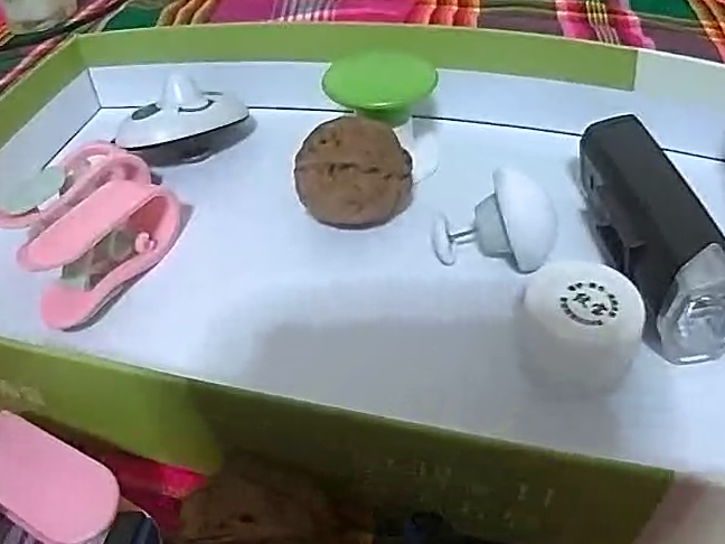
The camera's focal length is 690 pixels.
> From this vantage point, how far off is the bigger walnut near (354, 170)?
170 mm.
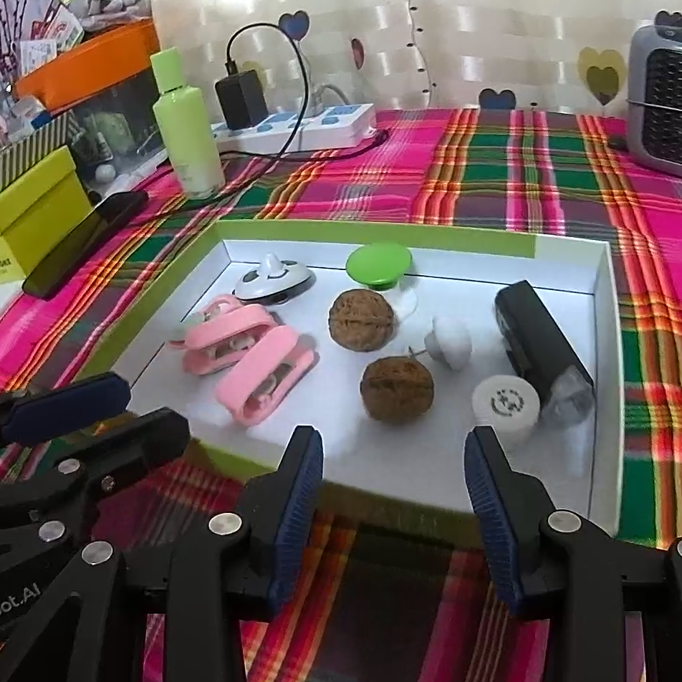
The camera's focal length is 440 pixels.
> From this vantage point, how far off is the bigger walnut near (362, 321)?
198 mm.
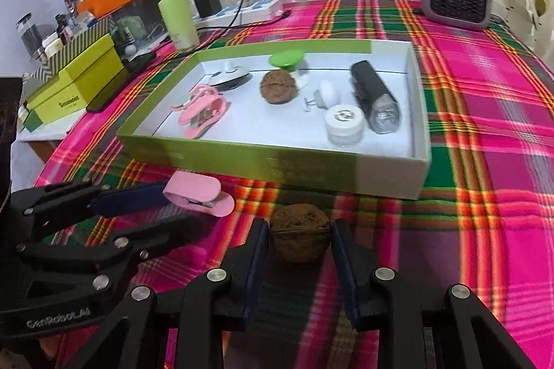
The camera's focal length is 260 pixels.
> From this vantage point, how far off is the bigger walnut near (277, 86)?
203 mm.
